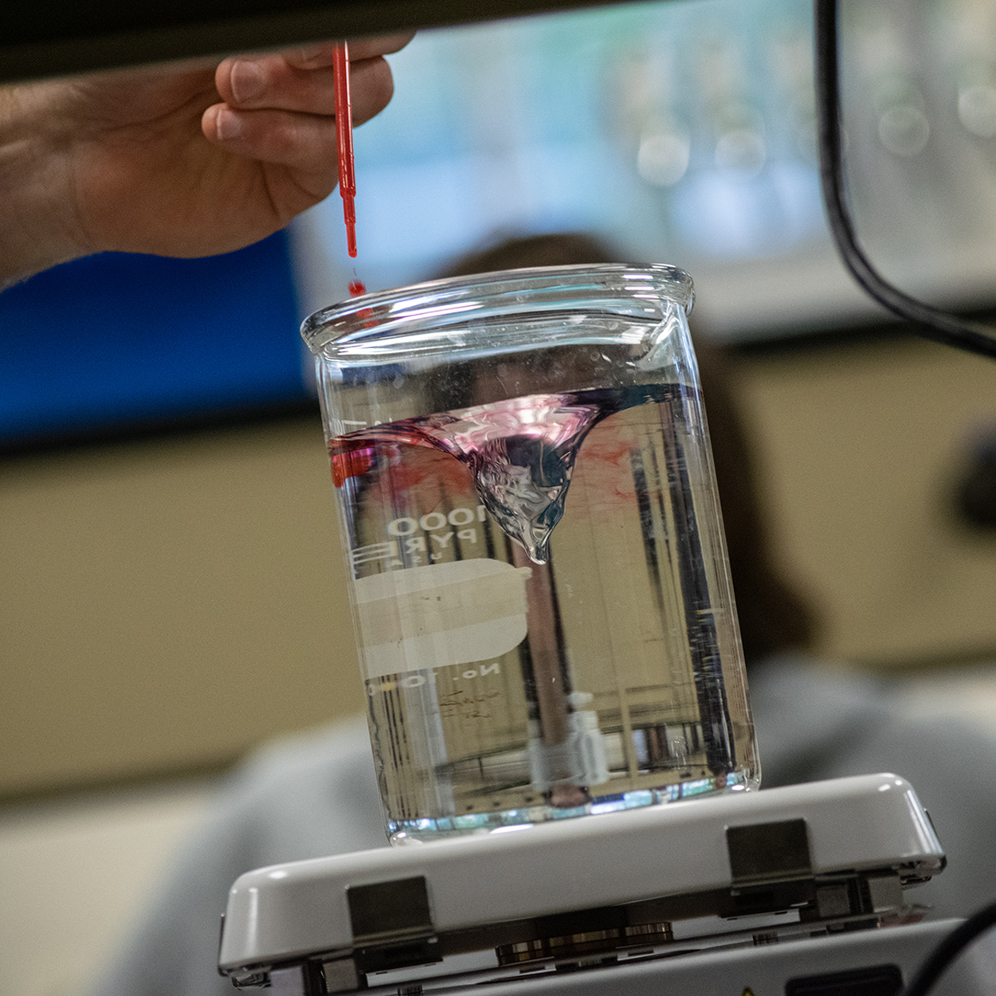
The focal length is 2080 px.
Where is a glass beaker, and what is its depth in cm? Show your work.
Location: (531, 547)
Edges: (488, 276), (578, 813)
Size in pixels = sqrt((578 - 488)^2 + (813 - 276)^2) = 544 px
Real size ≈ 14.4 cm
Depth = focal length * real size / size in pixels = 2080 * 14.4 / 544 = 55.1 cm
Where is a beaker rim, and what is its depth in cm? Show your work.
Location: (500, 298)
Edges: (303, 322), (691, 280)
Size in pixels = sqrt((691 - 303)^2 + (322 - 280)^2) = 390 px
Real size ≈ 10.9 cm
Depth = focal length * real size / size in pixels = 2080 * 10.9 / 390 = 58.1 cm
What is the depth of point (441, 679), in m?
0.540
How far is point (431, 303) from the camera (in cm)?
57.3
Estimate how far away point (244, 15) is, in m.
0.467
